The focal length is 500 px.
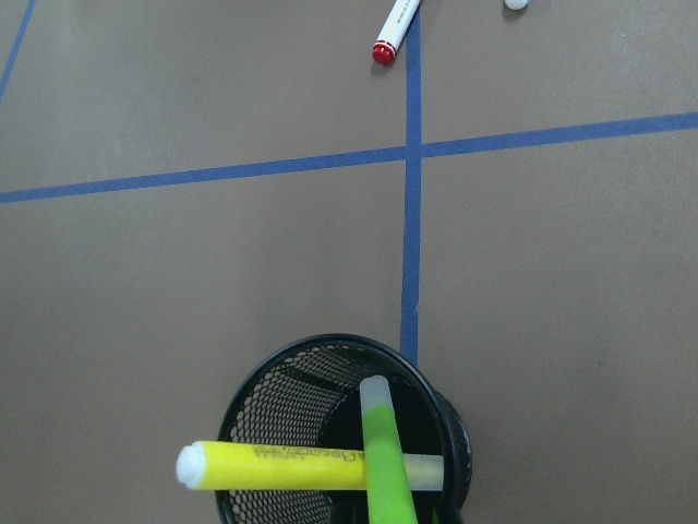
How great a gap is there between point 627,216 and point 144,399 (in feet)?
0.994

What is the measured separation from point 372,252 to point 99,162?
0.247 m

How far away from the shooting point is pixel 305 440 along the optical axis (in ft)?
0.845

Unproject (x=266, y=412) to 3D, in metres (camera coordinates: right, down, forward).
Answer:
(-0.036, 0.066, 0.218)

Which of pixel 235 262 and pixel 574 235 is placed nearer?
pixel 574 235

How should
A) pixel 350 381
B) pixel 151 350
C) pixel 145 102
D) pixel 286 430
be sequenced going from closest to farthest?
pixel 286 430
pixel 350 381
pixel 151 350
pixel 145 102

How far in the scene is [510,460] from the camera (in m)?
0.245

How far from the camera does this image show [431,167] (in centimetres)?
31.2

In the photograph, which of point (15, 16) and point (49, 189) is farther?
point (15, 16)

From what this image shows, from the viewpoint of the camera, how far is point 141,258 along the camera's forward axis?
1.173 feet

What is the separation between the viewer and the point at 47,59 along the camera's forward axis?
473mm

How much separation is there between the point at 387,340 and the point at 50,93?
39.1 centimetres

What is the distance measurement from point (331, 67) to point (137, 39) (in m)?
0.197

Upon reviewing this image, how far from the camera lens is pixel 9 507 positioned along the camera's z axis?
323 millimetres

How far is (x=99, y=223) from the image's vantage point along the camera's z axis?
0.381 m

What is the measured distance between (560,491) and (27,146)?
47.9cm

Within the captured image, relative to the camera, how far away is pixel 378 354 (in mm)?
191

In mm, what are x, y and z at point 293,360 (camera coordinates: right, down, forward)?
(-22, 41, 205)

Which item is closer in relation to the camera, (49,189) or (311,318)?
(311,318)

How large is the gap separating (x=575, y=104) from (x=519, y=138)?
0.122 ft

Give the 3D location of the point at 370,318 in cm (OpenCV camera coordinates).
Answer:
(1.2, 3.4, 29.1)

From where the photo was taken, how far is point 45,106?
1.477ft

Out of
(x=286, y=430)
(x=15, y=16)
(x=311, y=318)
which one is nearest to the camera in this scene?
(x=286, y=430)
